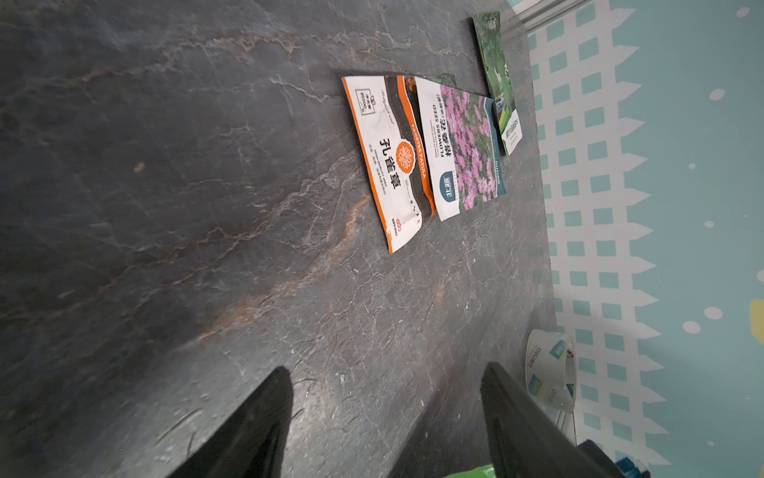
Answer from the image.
Distance, please: fingertips to the marigold packet at pixel (x=380, y=103).
Answer:
163 millimetres.
